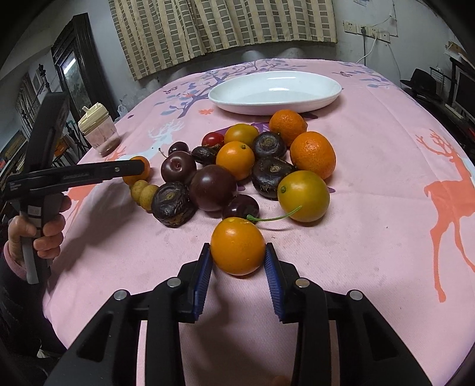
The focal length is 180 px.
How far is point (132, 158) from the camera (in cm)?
20.8
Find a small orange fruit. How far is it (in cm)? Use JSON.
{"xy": [237, 249], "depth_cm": 10.1}
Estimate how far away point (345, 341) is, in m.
0.047
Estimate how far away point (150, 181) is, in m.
0.222
